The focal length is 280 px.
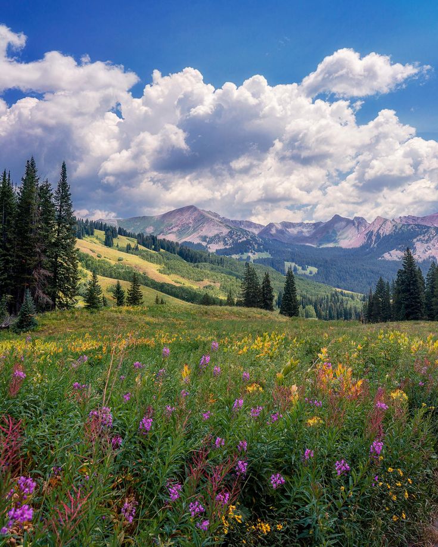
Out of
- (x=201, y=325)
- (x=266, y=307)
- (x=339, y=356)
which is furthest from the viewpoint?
(x=266, y=307)

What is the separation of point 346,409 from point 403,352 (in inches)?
213

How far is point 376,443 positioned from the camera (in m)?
3.17

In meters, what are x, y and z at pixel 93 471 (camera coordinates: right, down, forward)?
(-0.86, 1.35, 1.91)

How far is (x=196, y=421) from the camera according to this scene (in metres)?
3.13

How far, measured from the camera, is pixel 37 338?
14.8m

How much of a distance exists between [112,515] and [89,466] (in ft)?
1.27

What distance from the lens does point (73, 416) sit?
112 inches

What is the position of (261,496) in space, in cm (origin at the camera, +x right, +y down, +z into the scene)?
(42, 219, 276)

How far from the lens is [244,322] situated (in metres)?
23.4

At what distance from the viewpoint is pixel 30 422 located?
9.00 ft

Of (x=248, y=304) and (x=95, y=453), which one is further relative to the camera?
(x=248, y=304)

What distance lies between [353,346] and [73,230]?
125 ft

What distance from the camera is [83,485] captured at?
1.99 metres

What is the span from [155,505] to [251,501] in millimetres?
1008

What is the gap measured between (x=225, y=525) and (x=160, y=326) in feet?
62.7

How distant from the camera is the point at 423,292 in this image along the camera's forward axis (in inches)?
2258

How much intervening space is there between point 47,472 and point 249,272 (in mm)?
73403

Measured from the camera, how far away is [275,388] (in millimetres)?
3883

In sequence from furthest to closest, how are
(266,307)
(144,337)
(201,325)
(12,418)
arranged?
(266,307), (201,325), (144,337), (12,418)

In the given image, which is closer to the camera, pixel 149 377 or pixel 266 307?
pixel 149 377

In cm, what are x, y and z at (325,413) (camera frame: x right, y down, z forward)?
(134, 177, 353)

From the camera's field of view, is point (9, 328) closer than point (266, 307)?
Yes
